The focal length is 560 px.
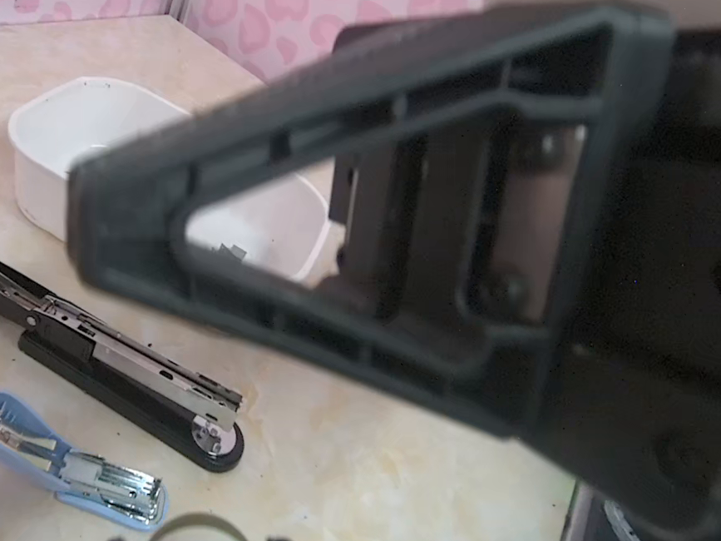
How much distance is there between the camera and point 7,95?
47.3 centimetres

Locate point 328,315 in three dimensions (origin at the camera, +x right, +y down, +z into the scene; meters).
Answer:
(-0.006, 0.006, 0.089)

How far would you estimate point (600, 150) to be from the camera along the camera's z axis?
9.6 centimetres

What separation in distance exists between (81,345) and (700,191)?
0.30 m

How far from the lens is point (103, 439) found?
11.79 inches

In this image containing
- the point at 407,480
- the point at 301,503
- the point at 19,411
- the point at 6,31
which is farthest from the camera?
the point at 6,31

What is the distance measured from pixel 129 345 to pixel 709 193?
0.969ft

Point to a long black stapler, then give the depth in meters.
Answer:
(41, 320), 0.300 meters

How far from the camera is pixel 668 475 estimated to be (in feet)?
0.31

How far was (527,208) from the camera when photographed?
0.10 m

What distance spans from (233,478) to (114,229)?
290 millimetres

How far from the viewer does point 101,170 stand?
0.224 feet

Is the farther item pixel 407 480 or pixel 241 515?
pixel 407 480

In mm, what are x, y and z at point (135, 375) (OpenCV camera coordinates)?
(-134, 59, 312)

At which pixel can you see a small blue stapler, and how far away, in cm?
[75, 459], 26.8 cm

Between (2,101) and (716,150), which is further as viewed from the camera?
(2,101)

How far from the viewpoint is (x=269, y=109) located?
0.08 meters

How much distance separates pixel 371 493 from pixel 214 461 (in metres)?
0.11

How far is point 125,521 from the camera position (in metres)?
0.27
